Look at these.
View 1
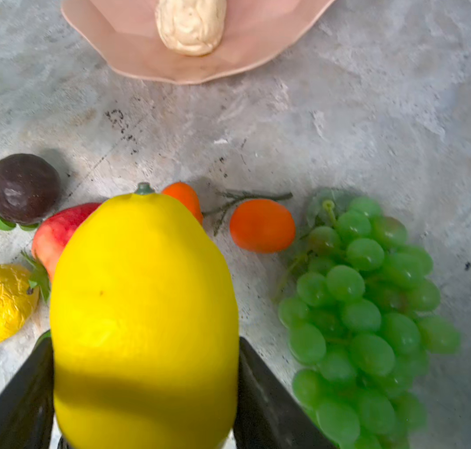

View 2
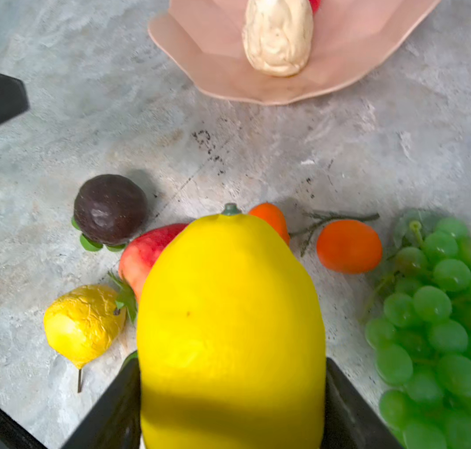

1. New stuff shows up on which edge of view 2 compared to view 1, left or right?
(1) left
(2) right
(1) left
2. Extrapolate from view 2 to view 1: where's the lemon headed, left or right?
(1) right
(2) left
(2) left
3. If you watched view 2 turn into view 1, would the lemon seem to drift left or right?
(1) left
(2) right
(1) left
